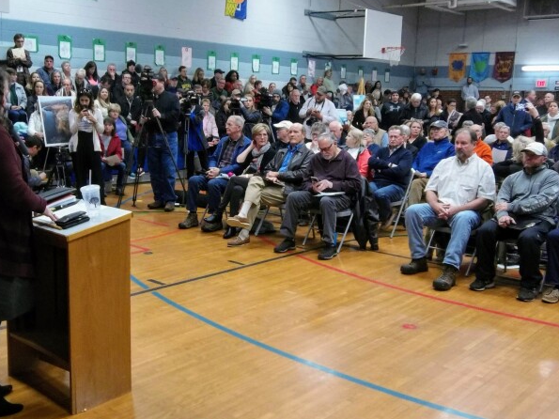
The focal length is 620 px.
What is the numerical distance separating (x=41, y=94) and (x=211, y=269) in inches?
200

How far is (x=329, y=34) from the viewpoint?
16.2 m

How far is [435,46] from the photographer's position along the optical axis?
19414 mm

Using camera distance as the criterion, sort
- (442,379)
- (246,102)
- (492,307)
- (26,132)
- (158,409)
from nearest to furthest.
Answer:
(158,409), (442,379), (492,307), (26,132), (246,102)

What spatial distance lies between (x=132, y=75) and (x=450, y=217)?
7.08 metres

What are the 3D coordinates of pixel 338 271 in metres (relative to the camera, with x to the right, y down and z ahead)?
(0.51, 0.54, 5.46)

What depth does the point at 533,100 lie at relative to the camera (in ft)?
47.9

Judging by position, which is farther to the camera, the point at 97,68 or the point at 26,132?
the point at 97,68

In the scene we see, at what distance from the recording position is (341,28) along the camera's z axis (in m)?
16.5

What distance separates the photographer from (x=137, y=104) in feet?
32.7

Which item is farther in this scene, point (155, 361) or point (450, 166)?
point (450, 166)

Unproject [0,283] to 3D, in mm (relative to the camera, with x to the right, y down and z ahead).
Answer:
(-1157, 306, 2521)

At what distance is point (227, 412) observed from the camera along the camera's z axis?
114 inches

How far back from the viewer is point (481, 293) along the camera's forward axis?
5.06 meters

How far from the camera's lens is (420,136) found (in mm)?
7549

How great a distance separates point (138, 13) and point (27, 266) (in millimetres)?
9889

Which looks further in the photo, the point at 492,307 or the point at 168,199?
the point at 168,199

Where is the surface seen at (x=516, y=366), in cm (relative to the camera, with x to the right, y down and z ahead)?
(133, 89, 364)

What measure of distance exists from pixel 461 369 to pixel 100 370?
1967 mm

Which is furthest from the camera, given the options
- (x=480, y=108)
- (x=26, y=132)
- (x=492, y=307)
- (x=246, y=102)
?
(x=480, y=108)

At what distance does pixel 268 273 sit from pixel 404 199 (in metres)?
2.09

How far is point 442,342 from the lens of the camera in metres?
3.95

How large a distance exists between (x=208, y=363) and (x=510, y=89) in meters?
16.7
